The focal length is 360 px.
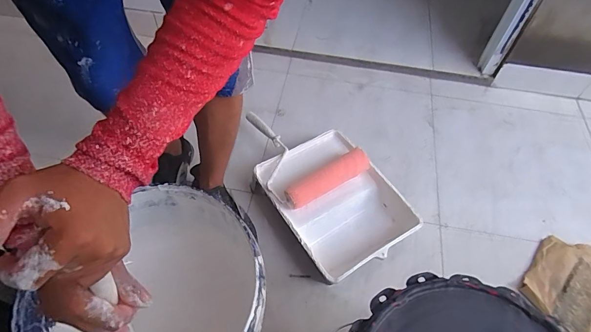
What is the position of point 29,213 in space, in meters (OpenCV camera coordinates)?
(-0.191, 0.034, 0.260)

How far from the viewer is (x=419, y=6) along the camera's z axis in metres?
1.524

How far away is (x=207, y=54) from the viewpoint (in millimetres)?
329

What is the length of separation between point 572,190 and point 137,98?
1156mm

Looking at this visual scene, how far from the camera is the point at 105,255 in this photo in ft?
0.924

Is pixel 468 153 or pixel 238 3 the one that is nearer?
pixel 238 3

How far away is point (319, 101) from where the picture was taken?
120.5 cm

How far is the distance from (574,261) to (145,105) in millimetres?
1030

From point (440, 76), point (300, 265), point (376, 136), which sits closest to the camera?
point (300, 265)

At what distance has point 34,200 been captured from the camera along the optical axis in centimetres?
25.7

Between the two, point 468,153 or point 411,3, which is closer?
point 468,153

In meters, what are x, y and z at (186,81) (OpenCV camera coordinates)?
(-0.099, -0.077, 0.328)

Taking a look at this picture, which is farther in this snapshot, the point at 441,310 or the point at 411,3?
the point at 411,3

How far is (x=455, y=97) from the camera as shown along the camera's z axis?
1238 millimetres

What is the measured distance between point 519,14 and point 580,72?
0.275 m

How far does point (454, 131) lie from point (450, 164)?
13.5 cm

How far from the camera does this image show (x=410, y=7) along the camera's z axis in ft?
5.010

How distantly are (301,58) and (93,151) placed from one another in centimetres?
108.3

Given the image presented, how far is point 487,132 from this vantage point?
1.142m

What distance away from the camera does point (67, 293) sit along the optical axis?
348 millimetres

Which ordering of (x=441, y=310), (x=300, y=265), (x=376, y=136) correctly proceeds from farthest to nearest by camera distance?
(x=376, y=136)
(x=300, y=265)
(x=441, y=310)

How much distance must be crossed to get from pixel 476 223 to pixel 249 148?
25.82 inches

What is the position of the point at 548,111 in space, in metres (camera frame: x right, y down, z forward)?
(0.850, -0.184, 1.215)
